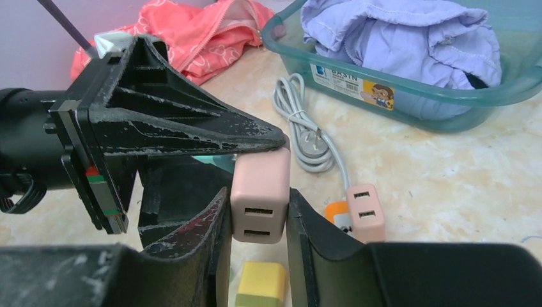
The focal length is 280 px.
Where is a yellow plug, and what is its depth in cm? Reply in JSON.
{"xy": [262, 284], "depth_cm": 25.5}
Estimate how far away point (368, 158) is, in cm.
34.3
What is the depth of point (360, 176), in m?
0.331
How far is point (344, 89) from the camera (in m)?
0.383
